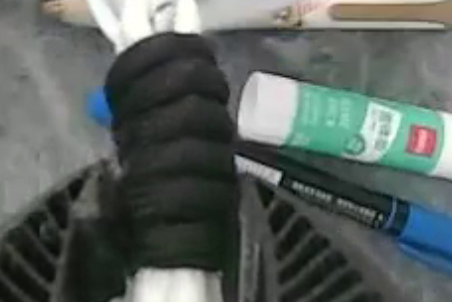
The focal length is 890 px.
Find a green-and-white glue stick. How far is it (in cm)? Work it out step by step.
Pixel: (282, 112)
Edges: (367, 161), (379, 99)
Span in the image = √((379 − 367)² + (161 − 99)²) = 63 px
True span ≈ 1.9 cm
Distance from the camera = focal length × true span / span in the image = 890 × 1.9 / 63 = 26.8 cm
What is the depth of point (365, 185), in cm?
27.8
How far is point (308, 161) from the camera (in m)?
0.28
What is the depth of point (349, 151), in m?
0.27
